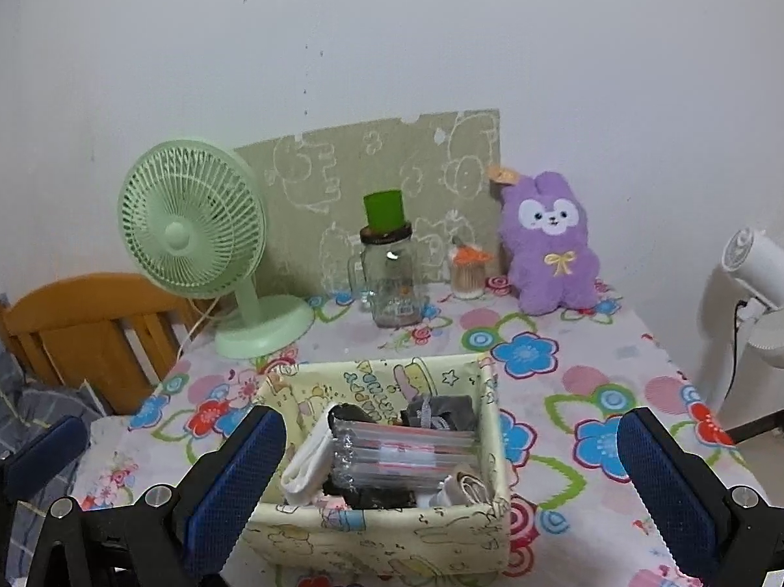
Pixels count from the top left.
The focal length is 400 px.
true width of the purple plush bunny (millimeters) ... 129
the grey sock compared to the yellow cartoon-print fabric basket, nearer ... yellow cartoon-print fabric basket
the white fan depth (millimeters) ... 533
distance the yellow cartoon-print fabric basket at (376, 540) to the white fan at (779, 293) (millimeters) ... 723
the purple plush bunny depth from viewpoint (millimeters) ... 545
